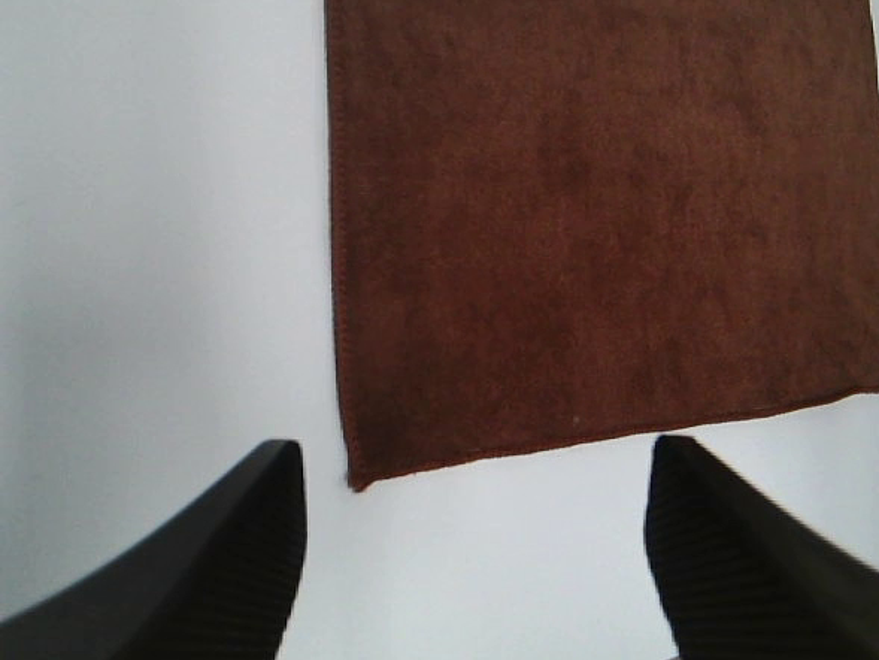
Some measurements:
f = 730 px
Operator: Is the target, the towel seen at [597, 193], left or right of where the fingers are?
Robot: right
